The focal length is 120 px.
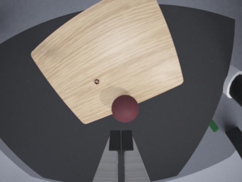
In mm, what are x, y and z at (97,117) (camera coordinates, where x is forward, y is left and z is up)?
(297, 60, -67)

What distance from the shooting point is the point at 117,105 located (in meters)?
0.226

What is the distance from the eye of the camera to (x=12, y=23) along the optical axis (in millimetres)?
843

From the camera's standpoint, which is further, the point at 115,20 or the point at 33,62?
the point at 33,62

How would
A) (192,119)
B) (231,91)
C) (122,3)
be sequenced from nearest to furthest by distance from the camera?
(122,3), (231,91), (192,119)

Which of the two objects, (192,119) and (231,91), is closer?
(231,91)

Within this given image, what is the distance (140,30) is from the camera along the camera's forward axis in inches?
7.81

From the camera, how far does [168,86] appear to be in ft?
0.850

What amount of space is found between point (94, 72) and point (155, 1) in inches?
7.08

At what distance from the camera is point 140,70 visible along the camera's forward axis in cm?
23.8

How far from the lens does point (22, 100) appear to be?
266 mm

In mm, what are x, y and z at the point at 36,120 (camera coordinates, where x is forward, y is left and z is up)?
(304, 258, -90)

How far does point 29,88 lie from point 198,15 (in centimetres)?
42.2

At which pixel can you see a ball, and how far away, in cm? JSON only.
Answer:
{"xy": [124, 108], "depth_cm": 22.1}

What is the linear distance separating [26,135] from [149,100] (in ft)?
1.500

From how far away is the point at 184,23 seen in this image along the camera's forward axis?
0.189 metres

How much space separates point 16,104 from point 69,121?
0.182 meters

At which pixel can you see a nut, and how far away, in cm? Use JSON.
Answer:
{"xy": [97, 83], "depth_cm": 24.6}

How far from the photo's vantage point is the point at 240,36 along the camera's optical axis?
97.5 centimetres
